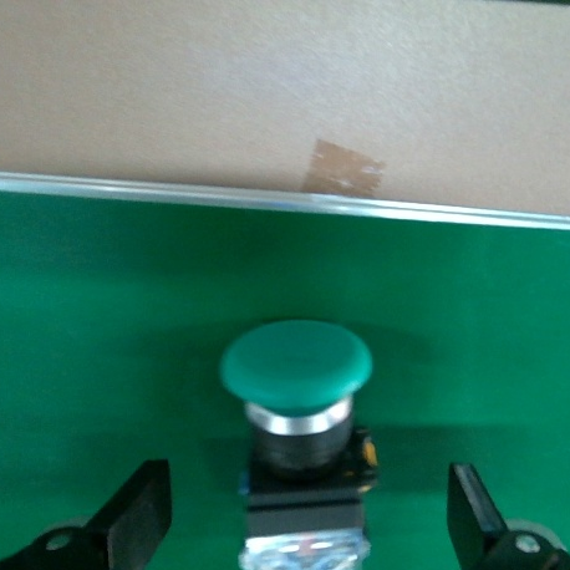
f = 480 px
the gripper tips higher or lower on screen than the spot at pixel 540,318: lower
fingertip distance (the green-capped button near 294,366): 4.9 centimetres
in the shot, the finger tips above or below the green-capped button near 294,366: below
